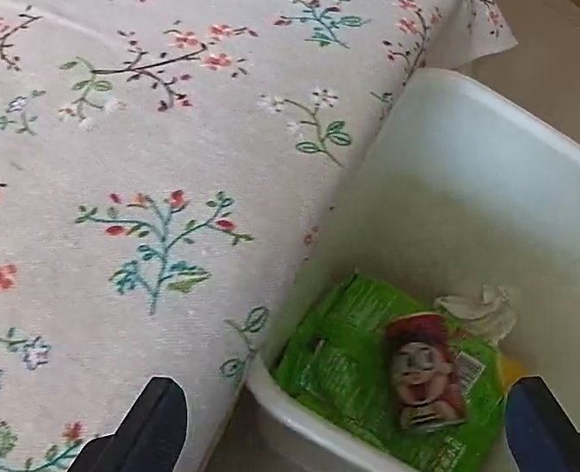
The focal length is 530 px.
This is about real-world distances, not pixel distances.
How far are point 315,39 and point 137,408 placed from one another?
0.173 m

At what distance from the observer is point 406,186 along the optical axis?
13.96 inches

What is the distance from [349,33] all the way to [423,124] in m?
0.105

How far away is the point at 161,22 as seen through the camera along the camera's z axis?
214 mm

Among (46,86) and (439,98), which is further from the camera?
(439,98)

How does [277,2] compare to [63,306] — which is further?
[277,2]

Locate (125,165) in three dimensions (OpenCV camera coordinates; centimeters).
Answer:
(-5.7, -2.4, 17.6)

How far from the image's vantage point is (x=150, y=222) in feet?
0.545

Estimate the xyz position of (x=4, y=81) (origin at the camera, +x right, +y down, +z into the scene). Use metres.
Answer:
(-0.121, -0.064, 0.191)

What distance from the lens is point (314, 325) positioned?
1.244 feet

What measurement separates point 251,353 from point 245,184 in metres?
0.056

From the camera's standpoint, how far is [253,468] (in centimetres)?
41.6

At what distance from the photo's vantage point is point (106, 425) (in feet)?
0.439

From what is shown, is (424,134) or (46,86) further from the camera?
(424,134)

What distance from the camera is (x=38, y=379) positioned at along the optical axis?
137 millimetres

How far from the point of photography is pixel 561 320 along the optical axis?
35.0 centimetres

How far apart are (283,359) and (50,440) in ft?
0.805
